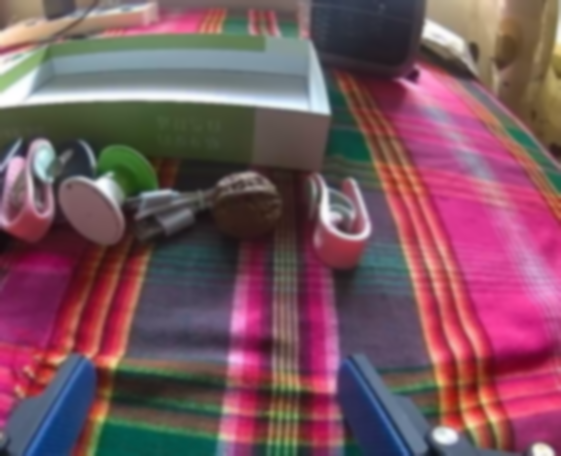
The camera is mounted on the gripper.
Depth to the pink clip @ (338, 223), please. From the look of it, the pink clip @ (338, 223) is 15.9 cm from the camera.
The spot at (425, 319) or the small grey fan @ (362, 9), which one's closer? Of the two, the small grey fan @ (362, 9) and the spot at (425, 319), the one nearest the camera is the spot at (425, 319).
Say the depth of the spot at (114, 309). The camera sees the spot at (114, 309) at a depth of 12.9 cm.
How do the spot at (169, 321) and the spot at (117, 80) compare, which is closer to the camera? Out of the spot at (169, 321) and the spot at (117, 80), closest to the camera is the spot at (169, 321).
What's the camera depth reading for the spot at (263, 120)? Looking through the camera, the spot at (263, 120) is about 18.5 cm away.
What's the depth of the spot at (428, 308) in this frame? Seen from the camera, the spot at (428, 308) lies at a depth of 14.8 cm.
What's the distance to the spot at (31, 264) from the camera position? The z-distance from the camera to the spot at (31, 264) is 13.8 cm.
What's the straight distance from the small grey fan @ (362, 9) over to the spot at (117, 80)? Measured in 3D, the distance from the small grey fan @ (362, 9) to the spot at (117, 80) is 22.6 cm.
